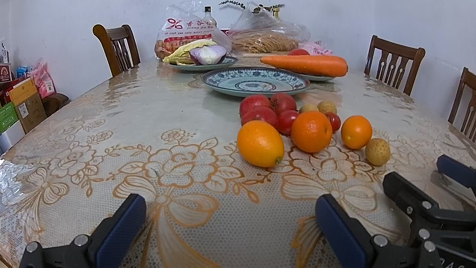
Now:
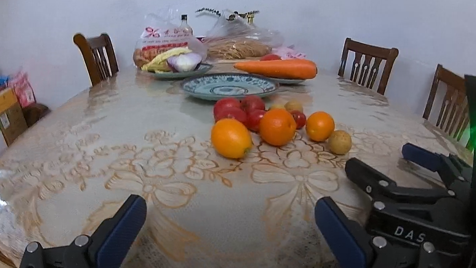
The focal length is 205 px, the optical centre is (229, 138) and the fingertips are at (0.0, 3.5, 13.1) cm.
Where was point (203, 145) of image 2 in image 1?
[227, 149]
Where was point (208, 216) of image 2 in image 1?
[229, 239]
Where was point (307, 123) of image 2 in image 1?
[343, 128]
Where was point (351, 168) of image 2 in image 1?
[390, 184]
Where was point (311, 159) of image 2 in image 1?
[347, 171]
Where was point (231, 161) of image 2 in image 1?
[258, 170]
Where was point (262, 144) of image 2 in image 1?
[294, 150]
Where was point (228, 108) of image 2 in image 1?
[256, 108]
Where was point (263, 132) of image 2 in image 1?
[295, 136]
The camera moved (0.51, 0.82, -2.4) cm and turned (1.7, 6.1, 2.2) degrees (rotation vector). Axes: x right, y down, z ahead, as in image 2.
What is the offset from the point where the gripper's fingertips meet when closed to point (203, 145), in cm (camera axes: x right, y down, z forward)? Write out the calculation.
Match in image 1: (227, 149)
Lens distortion: small
Corrected for the turn = (227, 149) rotated by (-1.7, -6.1, -2.2) degrees = (206, 156)
Parallax in y = 156 - 145 = 11 px
Pixels from centre = 156 - 138 = 18 px
Depth = (focal length * move down - pixels from centre * move ahead) / parallax = (205 * 0.82 - 18 * (-2.4)) / 11 = (168.1 - (-43.2)) / 11 = 211.3 / 11 = 19.2 cm
Right of the camera = (x - centre x) * depth / focal length = (203 - 229) * 19.2 / 205 = -2.4 cm
Down from the camera = (y - centre y) * depth / focal length = (145 - 138) * 19.2 / 205 = 0.7 cm
Offset = (right, down, depth) - fingertips = (-2.4, 0.7, 19.2) - (0.0, 3.5, 13.1) = (-2.4, -2.8, 6.1) cm
Would the fingertips close on that exact spot? no
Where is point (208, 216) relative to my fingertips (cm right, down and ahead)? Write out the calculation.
Match in image 1: (229, 239)
Lens distortion: too large to triangulate
Estimated depth ~ 12.1 cm
Right of the camera ~ -1.3 cm
Down from the camera ~ 4.8 cm
Offset = (right, down, depth) - fingertips = (-1.3, 4.8, 12.1) - (0.0, 3.5, 13.1) = (-1.3, 1.3, -1.0) cm
Would the fingertips close on that exact spot? maybe
